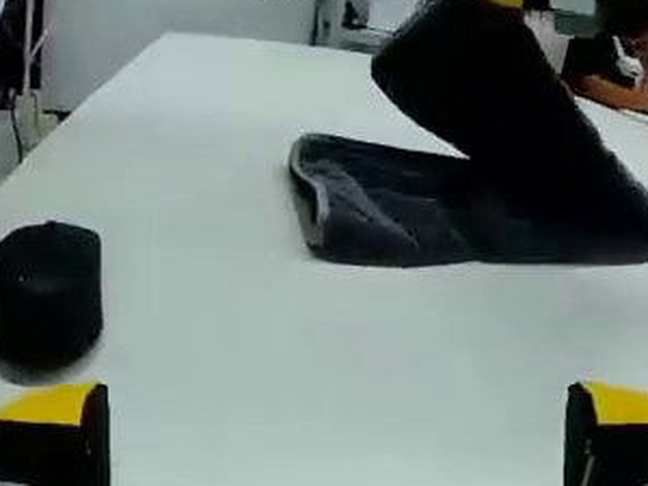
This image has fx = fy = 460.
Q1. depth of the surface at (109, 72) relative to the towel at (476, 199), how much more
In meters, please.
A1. ~2.05 m.

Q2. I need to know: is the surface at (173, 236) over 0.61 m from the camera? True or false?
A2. False.

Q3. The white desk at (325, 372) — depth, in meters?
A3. ~0.21 m.

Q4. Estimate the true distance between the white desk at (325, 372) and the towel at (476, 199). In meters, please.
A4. ~0.23 m.

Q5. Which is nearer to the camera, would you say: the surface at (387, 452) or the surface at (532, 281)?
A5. The surface at (387, 452).

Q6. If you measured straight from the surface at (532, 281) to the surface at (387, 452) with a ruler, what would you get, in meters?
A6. ~0.18 m.

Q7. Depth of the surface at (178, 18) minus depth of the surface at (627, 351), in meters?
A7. ~2.14 m.

